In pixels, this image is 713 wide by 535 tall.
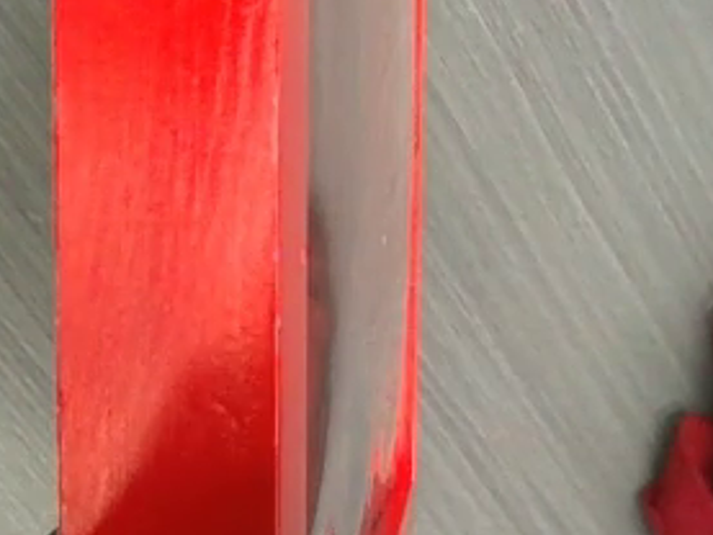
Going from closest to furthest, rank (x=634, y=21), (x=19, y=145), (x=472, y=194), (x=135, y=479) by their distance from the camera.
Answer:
(x=135, y=479), (x=19, y=145), (x=472, y=194), (x=634, y=21)

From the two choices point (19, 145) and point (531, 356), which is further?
point (531, 356)

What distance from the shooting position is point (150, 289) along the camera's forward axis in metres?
0.097

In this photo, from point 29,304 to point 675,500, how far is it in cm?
28.0

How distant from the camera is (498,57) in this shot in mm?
460

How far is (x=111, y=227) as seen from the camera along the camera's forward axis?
0.320 feet

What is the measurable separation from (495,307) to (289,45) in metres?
0.364

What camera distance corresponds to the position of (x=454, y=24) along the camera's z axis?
45.0 centimetres

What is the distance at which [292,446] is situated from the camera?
10.4cm

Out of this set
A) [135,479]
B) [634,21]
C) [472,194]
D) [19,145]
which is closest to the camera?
[135,479]

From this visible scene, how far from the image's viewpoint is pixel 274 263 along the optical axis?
0.322 ft

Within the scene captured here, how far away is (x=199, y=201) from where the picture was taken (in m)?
0.097

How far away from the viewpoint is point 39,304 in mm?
368

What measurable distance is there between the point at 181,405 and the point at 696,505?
0.414 m

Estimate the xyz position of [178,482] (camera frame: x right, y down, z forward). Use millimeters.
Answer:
(-16, 19, 97)

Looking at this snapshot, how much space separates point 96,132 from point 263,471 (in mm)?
33

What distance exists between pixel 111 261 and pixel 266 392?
1.8cm

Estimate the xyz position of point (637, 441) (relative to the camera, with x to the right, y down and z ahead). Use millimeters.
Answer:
(120, 76, 494)

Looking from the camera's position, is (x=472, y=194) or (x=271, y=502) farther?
(x=472, y=194)

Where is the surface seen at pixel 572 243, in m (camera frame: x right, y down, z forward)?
(0.087, -0.008, 0.478)

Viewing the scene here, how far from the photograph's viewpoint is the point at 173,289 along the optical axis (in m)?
0.097

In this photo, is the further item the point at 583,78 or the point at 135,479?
the point at 583,78

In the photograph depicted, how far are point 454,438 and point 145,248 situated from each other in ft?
1.190
